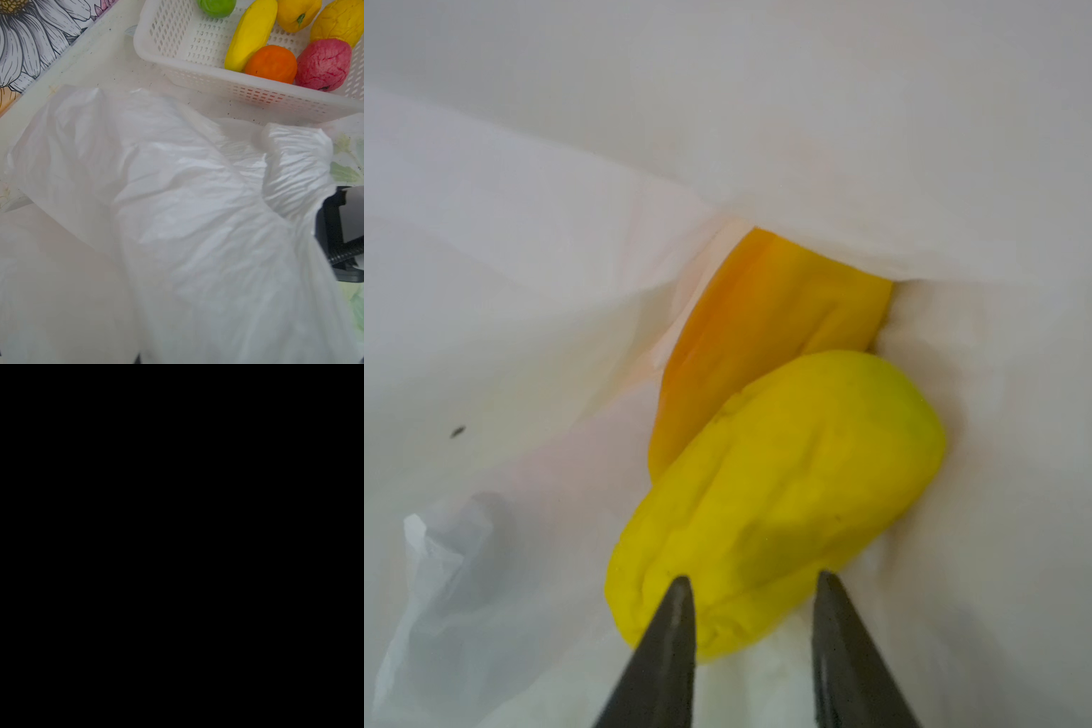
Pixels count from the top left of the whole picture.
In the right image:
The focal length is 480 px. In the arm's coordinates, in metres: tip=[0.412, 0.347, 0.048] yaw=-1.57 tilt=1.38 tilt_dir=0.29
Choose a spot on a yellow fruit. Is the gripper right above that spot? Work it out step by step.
Yellow fruit: at (786, 490)
Going straight down, the gripper lands at: (891, 629)
Gap right in the picture ≈ 0.003 m
Gap up in the picture ≈ 0.022 m
Picture right, in the arm's axes = (cos(yaw), sin(yaw)) = (cos(-1.57), sin(-1.57)) = (0.001, -1.000)
Picture up, in the arm's axes = (-sin(yaw), cos(yaw)) = (1.000, 0.001)
Move = gap right * picture right + gap up * picture up = 0.003 * (0.001, -1.000) + 0.022 * (1.000, 0.001) = (0.022, -0.003) m
New position = tip + move = (0.412, 0.347) + (0.022, -0.003) = (0.434, 0.344) m
Length of the move = sqrt(0.022^2 + (-0.003)^2) = 0.022 m
Lined up (within 0.02 m)? 0.022 >= 0.02, so no
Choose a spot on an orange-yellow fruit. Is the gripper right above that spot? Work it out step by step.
Orange-yellow fruit: at (770, 334)
Going straight down, the gripper lands at: (891, 629)
Gap right in the picture ≈ 0.004 m
Gap up in the picture ≈ 0.065 m
Picture right, in the arm's axes = (cos(yaw), sin(yaw)) = (cos(-1.57), sin(-1.57)) = (0.001, -1.000)
Picture up, in the arm's axes = (-sin(yaw), cos(yaw)) = (1.000, 0.001)
Move = gap right * picture right + gap up * picture up = 0.004 * (0.001, -1.000) + 0.065 * (1.000, 0.001) = (0.065, -0.004) m
New position = tip + move = (0.412, 0.347) + (0.065, -0.004) = (0.477, 0.343) m
Length of the move = sqrt(0.065^2 + (-0.004)^2) = 0.065 m
Lined up (within 0.02 m)? 0.065 >= 0.02, so no
